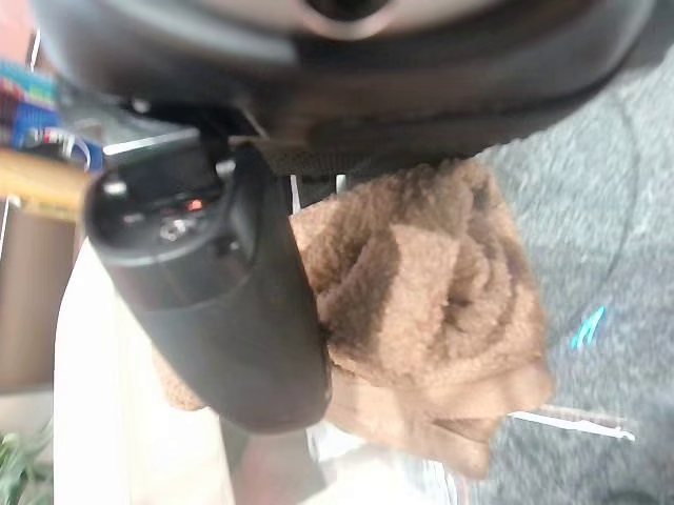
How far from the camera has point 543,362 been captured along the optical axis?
9.4 cm

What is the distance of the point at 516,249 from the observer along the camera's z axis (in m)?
0.086

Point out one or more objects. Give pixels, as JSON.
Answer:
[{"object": "folds", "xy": [421, 305]}]

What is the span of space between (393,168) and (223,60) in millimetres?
40

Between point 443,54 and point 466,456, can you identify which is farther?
point 466,456

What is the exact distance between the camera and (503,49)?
0.145 ft

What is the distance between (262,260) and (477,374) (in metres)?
0.069

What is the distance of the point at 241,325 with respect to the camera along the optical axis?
6.8cm

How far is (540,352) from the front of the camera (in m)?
0.090

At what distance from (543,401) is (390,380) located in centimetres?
5.4

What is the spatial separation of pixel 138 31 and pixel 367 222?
5.1cm

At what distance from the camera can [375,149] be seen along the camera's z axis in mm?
68

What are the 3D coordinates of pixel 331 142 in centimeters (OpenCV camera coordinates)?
(-0.1, -2.5, 6.5)

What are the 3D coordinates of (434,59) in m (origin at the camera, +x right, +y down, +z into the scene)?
(0.014, -0.029, 0.045)

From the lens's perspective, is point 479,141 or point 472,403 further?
point 472,403

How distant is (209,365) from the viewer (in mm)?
71

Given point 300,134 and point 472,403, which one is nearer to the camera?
point 300,134

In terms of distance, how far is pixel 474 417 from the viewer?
0.100 meters
